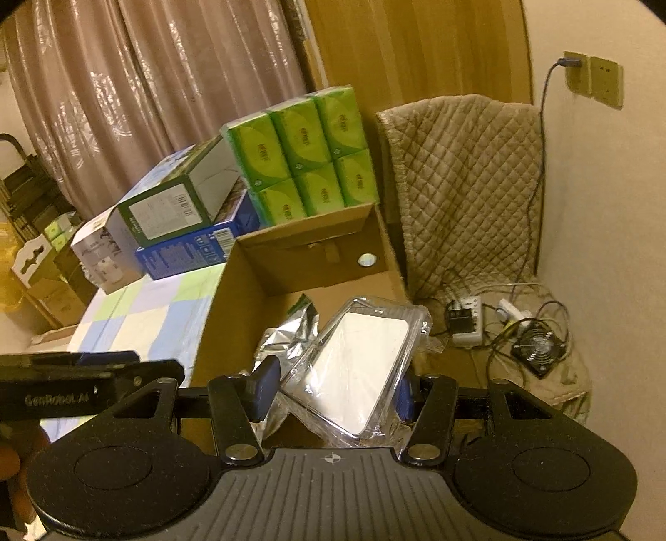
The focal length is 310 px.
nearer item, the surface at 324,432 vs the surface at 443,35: the surface at 324,432
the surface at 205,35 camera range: 102.4cm
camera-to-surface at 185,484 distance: 4.4cm
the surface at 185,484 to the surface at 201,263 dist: 66.7cm
